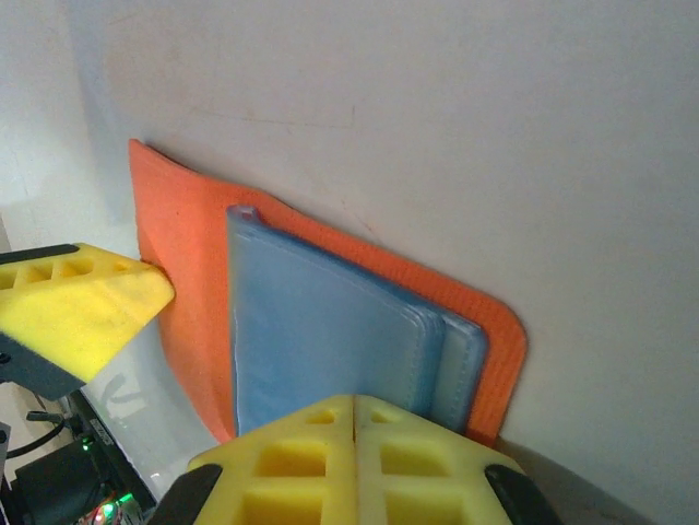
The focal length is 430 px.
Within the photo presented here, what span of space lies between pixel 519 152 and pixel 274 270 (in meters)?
0.062

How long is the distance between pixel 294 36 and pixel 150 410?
236mm

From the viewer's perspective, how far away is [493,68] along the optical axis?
6.1 cm

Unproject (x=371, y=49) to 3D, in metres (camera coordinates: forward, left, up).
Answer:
(0.075, -0.004, 0.037)

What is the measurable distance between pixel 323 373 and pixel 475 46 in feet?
0.242

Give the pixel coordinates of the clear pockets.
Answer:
(328,328)

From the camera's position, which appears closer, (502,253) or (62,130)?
(502,253)

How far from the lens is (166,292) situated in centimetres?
16.3

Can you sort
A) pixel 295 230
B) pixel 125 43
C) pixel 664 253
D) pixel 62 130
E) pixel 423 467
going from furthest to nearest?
1. pixel 62 130
2. pixel 125 43
3. pixel 295 230
4. pixel 423 467
5. pixel 664 253

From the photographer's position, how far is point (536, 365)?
0.224 ft

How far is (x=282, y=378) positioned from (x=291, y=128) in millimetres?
64

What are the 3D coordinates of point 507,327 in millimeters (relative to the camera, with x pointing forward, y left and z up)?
(69, -26, -11)

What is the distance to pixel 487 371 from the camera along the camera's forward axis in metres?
0.074

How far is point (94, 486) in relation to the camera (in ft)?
1.182

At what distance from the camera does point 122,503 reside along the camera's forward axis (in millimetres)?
353

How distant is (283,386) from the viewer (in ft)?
0.378

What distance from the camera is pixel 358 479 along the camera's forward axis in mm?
61

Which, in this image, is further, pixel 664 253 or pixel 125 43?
pixel 125 43
